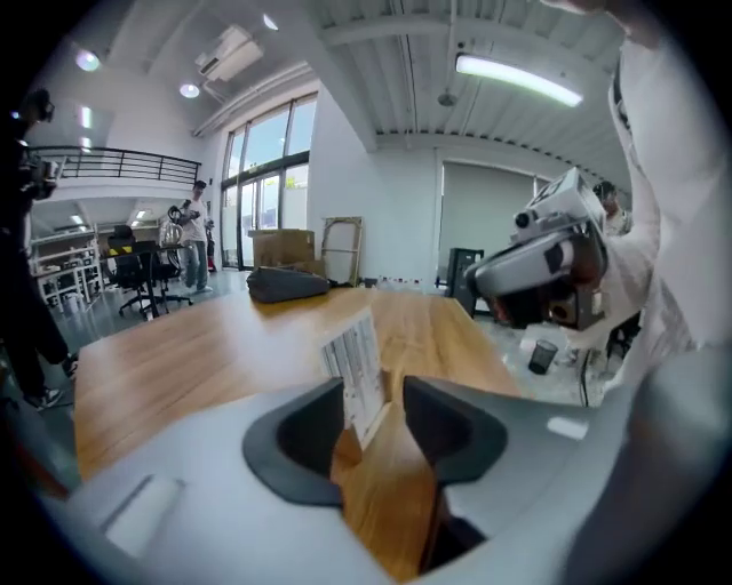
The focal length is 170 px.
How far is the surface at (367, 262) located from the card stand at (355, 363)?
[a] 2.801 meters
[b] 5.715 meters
a
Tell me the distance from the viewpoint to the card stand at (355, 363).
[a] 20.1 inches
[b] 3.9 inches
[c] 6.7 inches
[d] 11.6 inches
c
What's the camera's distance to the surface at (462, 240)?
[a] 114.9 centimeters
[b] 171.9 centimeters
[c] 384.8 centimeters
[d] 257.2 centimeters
d
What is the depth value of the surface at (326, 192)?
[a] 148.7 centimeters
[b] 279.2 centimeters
b
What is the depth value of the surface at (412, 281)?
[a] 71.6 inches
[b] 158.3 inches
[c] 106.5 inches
c
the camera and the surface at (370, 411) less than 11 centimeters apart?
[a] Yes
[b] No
b
